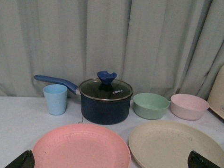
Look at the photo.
1. Am I to the right of the pink plate @ <81, 159>, meaning I should slide left?
yes
2. With 11 cm more along my pointing direction, would I still be short of the pink plate @ <81, 159>?
yes
3. Give the straight-line distance between the beige plate @ <175, 149> and the tool tip. In cm, please. Roughly is fine.
44
4. How far above or below the gripper's pointing line is the pink plate @ <81, 159> in the wrist camera image, in cm? Roughly is fine. Count up as positive.
-25
